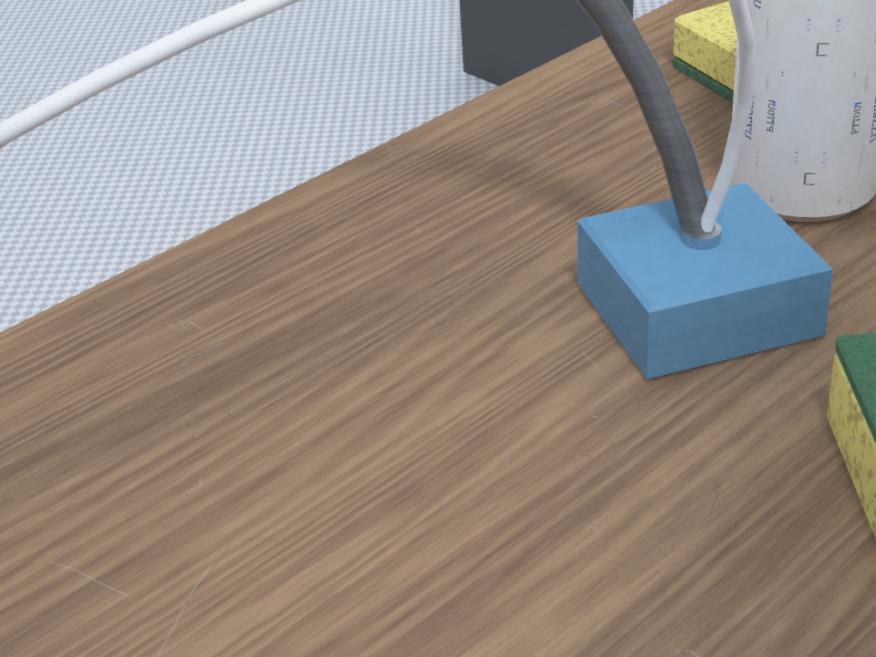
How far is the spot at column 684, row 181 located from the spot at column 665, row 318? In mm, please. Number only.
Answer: 57
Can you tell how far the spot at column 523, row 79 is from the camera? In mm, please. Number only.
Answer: 756
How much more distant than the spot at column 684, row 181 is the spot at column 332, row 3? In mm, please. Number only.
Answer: 2586
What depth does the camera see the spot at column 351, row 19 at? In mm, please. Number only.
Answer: 3056
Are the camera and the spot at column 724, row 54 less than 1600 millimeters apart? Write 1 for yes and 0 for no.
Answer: 1
